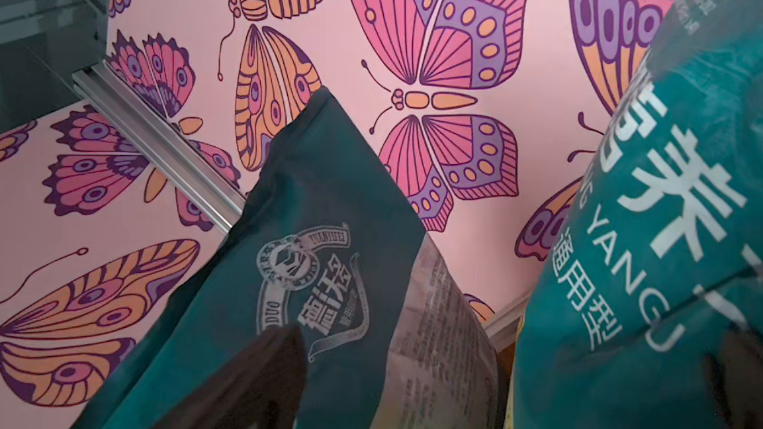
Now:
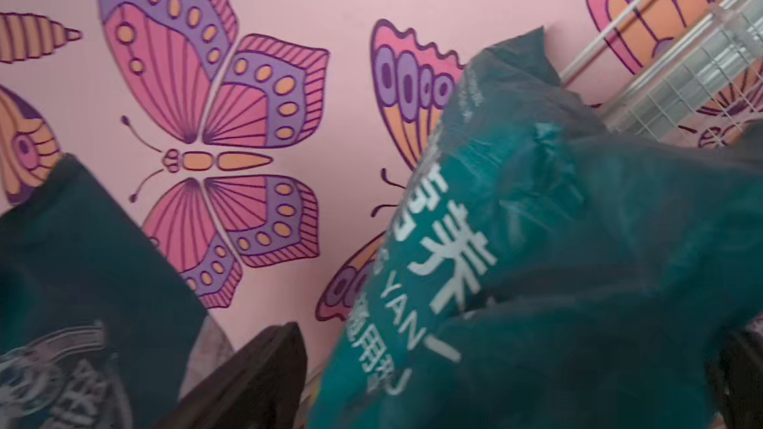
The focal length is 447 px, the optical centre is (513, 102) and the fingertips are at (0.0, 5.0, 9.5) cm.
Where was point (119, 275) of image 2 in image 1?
[358, 187]
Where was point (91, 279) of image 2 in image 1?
[339, 187]
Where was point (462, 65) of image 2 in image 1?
out of view
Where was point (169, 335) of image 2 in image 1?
[397, 247]
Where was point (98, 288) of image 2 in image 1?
[345, 198]
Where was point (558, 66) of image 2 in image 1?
out of view
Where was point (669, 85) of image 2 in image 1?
out of view
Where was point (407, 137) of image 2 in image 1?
[607, 79]
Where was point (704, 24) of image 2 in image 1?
out of view
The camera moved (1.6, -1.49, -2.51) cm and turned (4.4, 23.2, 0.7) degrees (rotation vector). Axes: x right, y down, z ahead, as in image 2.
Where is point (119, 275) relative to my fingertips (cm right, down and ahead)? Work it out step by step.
In image 1: (358, 187)
Lens distortion: small, but non-square pixels can throw off triangulation
Depth ≈ 20.1 cm
Right of the camera ≈ -17.8 cm
Down from the camera ≈ 7.3 cm
Offset = (right, down, depth) − fingertips = (-17.8, 7.3, 20.1) − (0.0, 5.0, 9.5) = (-17.8, 2.3, 10.6) cm
Between the fingers? no
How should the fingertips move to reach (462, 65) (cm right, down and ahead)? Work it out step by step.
In image 1: out of view, so can't triangulate
Depth ≈ 30.7 cm
Right of the camera = (x − centre x) × depth ÷ focal length = (462 − 513) × 30.7 ÷ 447 = -3.5 cm
Down from the camera = (y − centre y) × depth ÷ focal length = (65 − 102) × 30.7 ÷ 447 = -2.5 cm
Offset = (right, down, depth) − fingertips = (-3.5, -2.5, 30.7) − (0.0, 5.0, 9.5) = (-3.5, -7.5, 21.2) cm
Between the fingers? no
